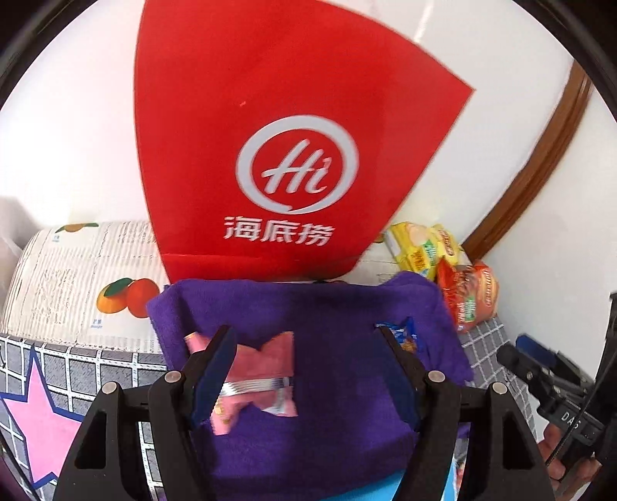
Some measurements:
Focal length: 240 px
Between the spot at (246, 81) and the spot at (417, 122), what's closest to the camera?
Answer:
The spot at (246, 81).
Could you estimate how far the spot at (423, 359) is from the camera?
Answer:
266 millimetres.
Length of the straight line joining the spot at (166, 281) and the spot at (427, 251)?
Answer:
361 millimetres.
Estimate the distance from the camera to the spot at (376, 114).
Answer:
124 millimetres.
